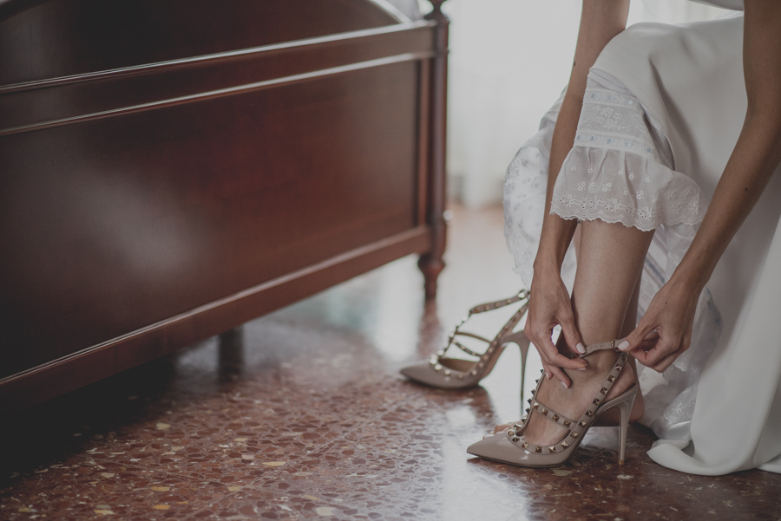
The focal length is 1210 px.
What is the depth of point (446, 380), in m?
1.81
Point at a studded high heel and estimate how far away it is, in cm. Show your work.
Location: (578, 427)
Endpoints: (486, 459), (635, 384)
Apparent size = √((635 − 486)² + (459 − 384)²) = 167 px
Physical size ≈ 21.0 cm
Depth = focal length × physical size / apparent size = 1210 × 21.0 / 167 = 152.2 cm
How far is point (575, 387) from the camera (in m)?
1.50
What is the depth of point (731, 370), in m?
1.51
